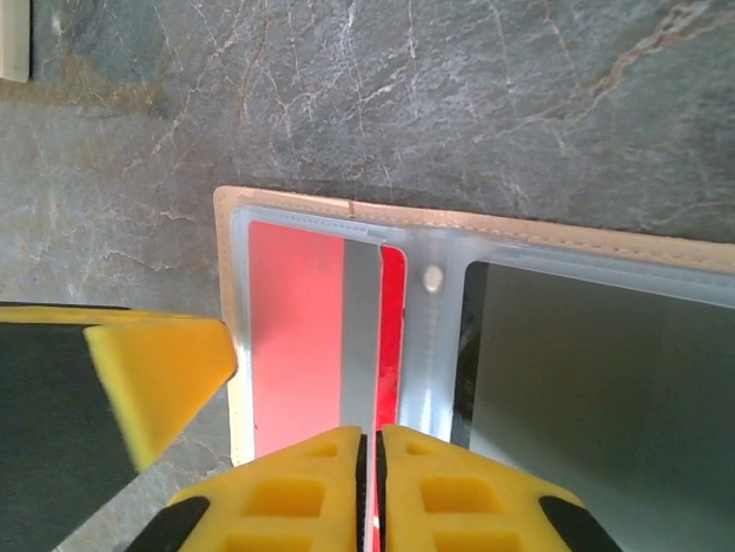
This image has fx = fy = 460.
the dark card at (602,382) range from camera - 0.084 meters.
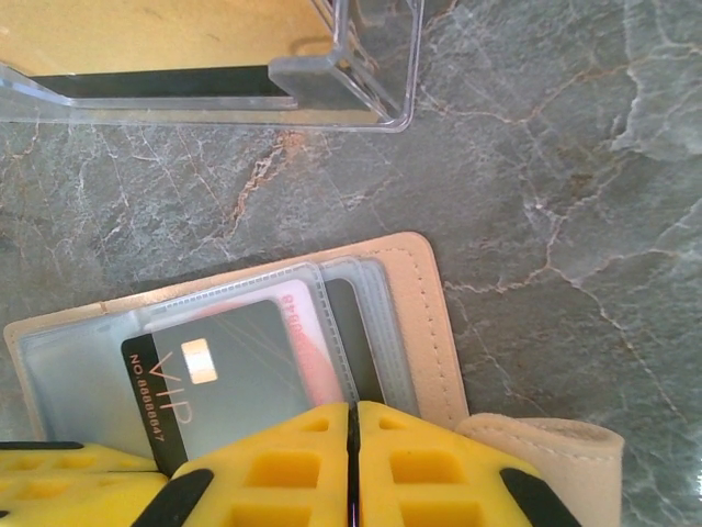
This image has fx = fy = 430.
the pink card at (316,343) range from camera - 0.097 meters.
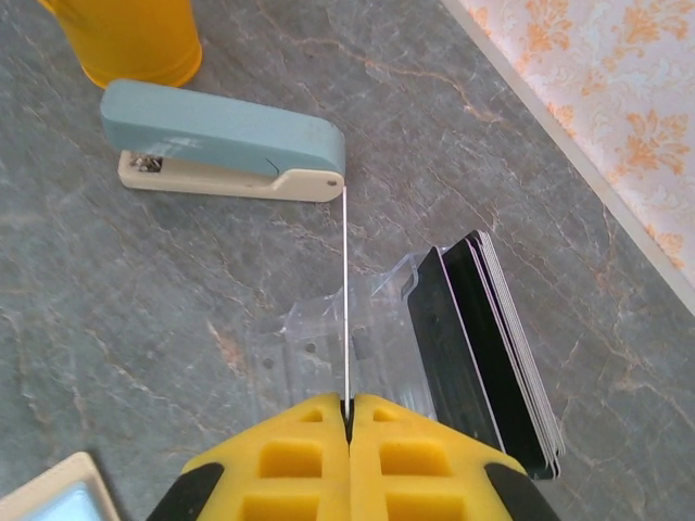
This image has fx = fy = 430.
the stapler at (223,147) range from camera - 0.255 meters.
